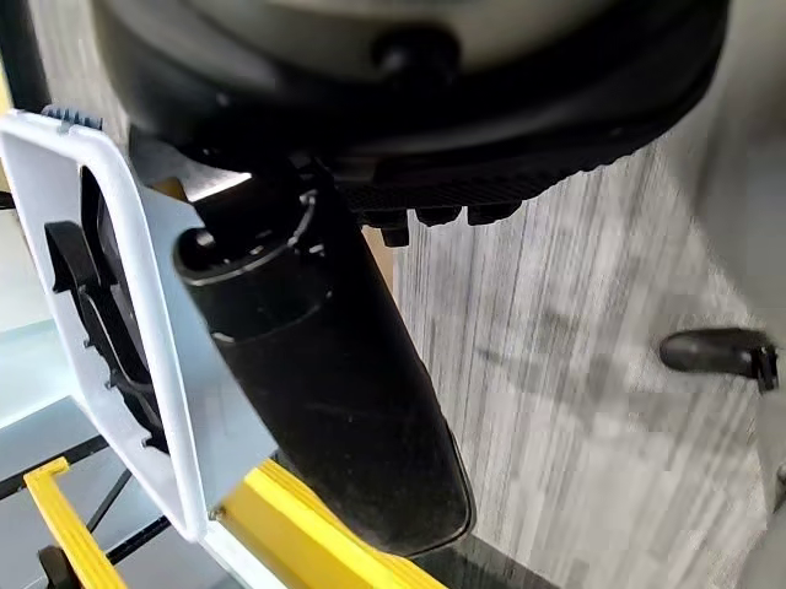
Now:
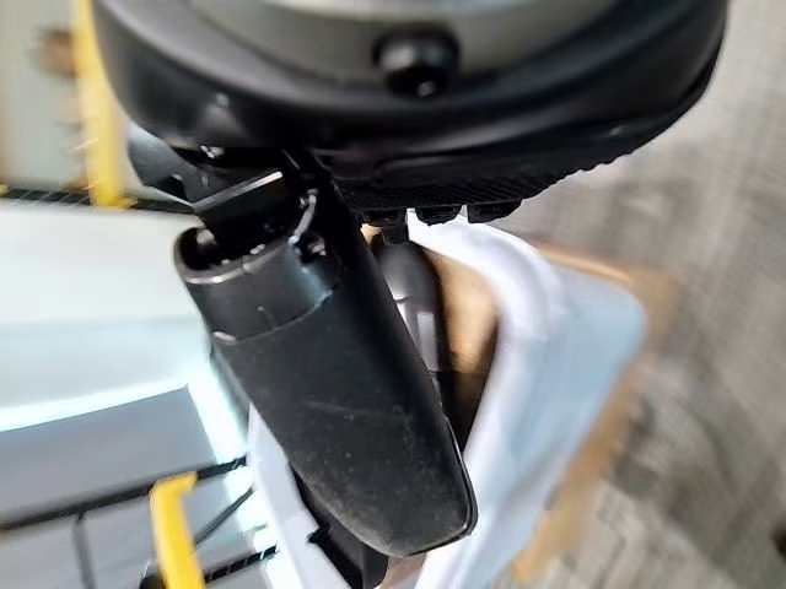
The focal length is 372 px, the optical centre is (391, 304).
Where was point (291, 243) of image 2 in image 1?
moved
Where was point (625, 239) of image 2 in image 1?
hidden
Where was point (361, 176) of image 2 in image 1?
on the gripper
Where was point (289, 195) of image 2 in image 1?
on the gripper
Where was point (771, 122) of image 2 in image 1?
hidden
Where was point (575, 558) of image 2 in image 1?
hidden
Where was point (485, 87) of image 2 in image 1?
on the gripper
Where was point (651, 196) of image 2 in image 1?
hidden
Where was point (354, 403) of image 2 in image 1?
on the gripper
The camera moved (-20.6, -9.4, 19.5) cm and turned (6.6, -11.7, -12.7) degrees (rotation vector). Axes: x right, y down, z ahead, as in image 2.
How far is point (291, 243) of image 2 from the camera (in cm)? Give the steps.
Same point in image 1: it moved, so can't triangulate
Depth by eye ≈ 6.2 cm
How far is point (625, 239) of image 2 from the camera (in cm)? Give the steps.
Same point in image 1: hidden, so can't triangulate
Depth by eye ≈ 57.4 cm
